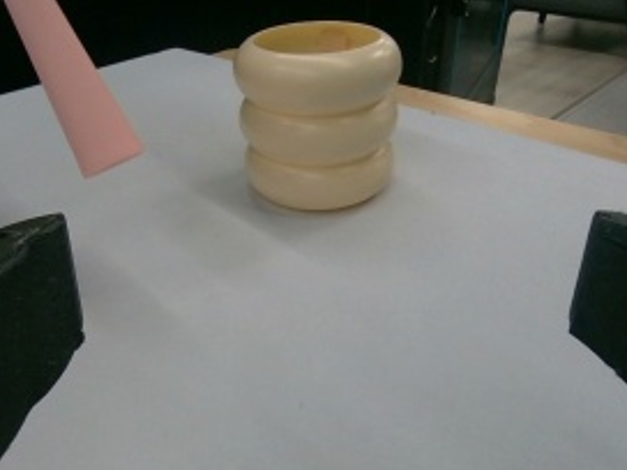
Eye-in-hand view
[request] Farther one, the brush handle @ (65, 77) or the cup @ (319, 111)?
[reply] The cup, I'd say.
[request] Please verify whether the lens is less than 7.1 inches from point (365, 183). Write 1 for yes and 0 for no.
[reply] 0
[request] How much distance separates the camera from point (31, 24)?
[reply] That's 8.5 inches.
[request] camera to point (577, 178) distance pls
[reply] It's 13.9 inches away.
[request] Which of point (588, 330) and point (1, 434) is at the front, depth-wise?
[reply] Pretty sure it's point (1, 434).
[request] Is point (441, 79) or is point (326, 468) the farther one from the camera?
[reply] The farther one is point (441, 79).
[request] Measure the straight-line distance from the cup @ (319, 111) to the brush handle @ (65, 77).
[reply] I get 5.2 inches.
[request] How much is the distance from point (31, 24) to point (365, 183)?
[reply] Roughly 7.8 inches.
